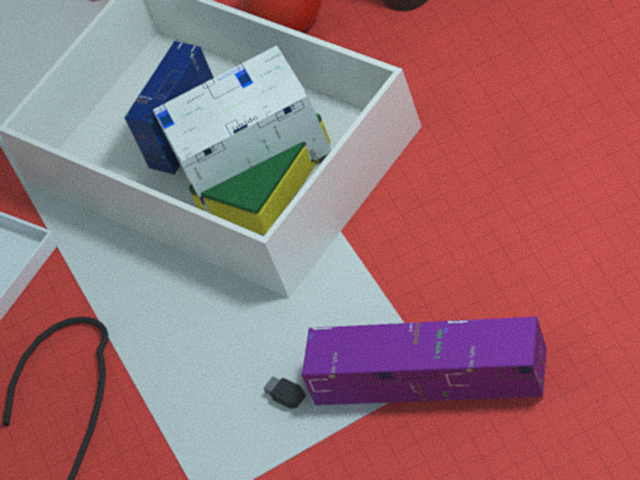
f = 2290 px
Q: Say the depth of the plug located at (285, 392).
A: approx. 1.82 m
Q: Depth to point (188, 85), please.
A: approx. 1.99 m
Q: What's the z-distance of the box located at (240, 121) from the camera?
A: approx. 1.91 m
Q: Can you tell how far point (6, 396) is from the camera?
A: approx. 1.90 m
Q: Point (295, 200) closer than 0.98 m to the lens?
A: no
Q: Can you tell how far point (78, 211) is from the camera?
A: approx. 2.01 m
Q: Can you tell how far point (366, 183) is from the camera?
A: approx. 1.93 m
